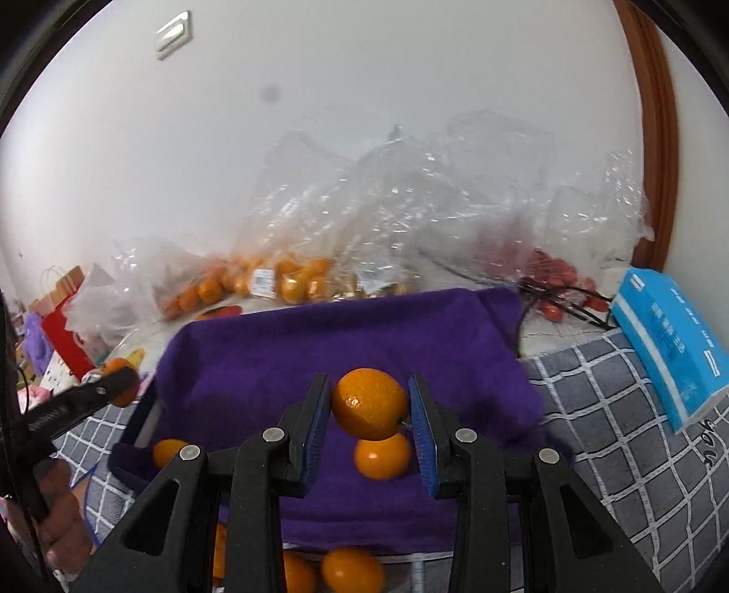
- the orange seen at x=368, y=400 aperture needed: 1.2 in
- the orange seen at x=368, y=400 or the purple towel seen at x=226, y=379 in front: the orange
